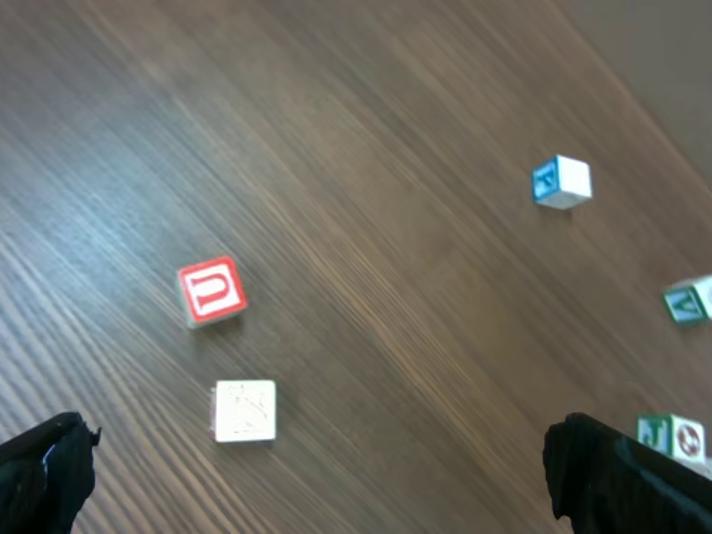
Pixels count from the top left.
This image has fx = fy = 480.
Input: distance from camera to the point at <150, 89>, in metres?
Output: 0.300
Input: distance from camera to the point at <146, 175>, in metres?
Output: 0.285
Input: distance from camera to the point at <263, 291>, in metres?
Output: 0.295
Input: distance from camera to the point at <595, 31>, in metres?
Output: 0.471
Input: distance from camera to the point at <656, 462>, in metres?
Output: 0.074
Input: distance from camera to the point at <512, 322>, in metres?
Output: 0.360
